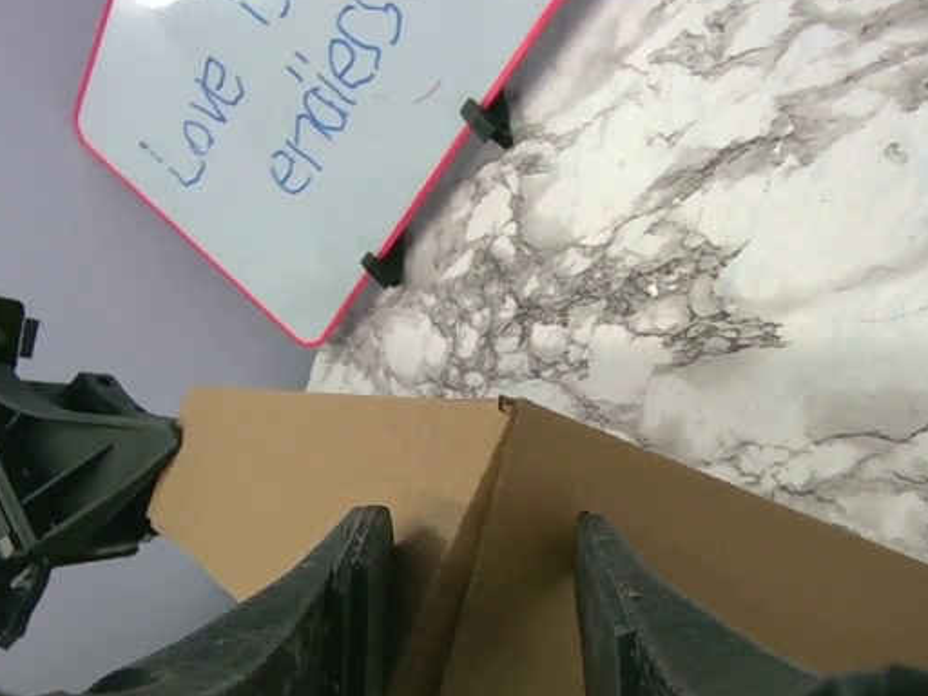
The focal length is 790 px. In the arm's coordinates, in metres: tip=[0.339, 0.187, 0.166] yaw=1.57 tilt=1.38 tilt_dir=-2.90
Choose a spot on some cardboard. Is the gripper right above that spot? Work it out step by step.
Cardboard: at (483, 470)
Where the gripper would land: (490, 528)
Gap right in the picture ≈ 0.011 m
Gap up in the picture ≈ 0.006 m
Picture right, in the arm's axes = (cos(yaw), sin(yaw)) = (cos(1.57), sin(1.57)) = (0.001, 1.000)
Picture up, in the arm's axes = (-sin(yaw), cos(yaw)) = (-1.000, 0.001)
Move = gap right · picture right + gap up · picture up = 0.011 · (0.001, 1.000) + 0.006 · (-1.000, 0.001) = (-0.006, 0.011) m
Target = tip + move = (0.339, 0.187) + (-0.006, 0.011) = (0.333, 0.198) m
Length of the move = √((-0.006)² + 0.011²) = 0.013 m
Lined up (within 0.02 m)? 0.013 < 0.02, so yes
